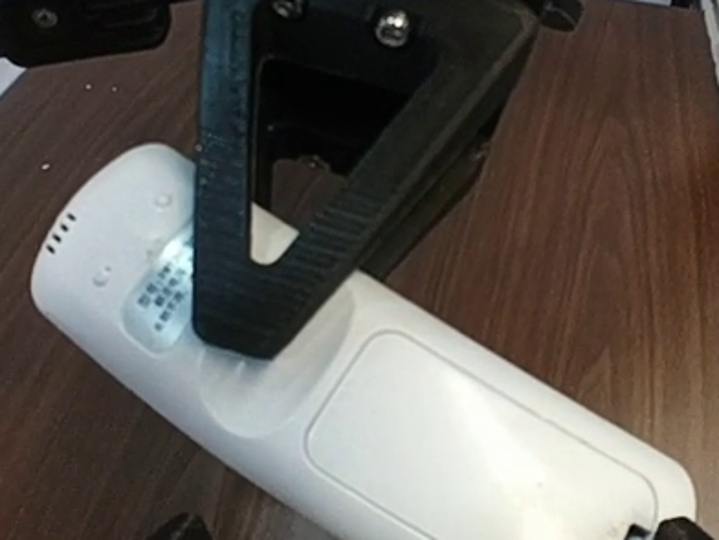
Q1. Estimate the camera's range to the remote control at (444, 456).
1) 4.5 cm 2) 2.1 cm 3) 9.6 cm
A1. 3

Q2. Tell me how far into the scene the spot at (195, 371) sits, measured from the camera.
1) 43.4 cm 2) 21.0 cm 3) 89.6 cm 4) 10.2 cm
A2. 4

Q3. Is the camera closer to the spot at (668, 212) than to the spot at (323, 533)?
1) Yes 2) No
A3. 2

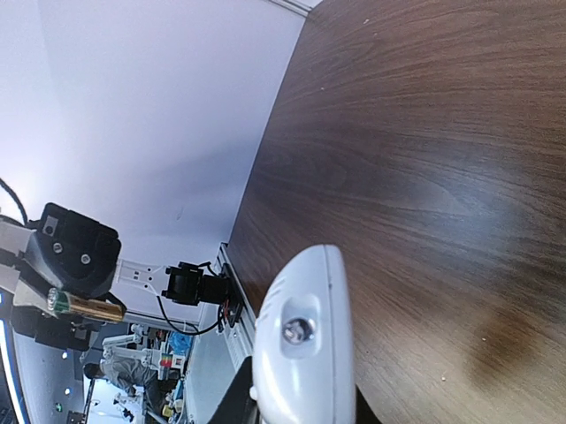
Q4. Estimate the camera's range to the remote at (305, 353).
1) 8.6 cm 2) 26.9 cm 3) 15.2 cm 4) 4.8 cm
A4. 4

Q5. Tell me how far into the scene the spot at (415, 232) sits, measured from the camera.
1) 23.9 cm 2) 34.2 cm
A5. 1

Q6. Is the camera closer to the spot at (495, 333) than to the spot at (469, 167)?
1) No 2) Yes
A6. 2

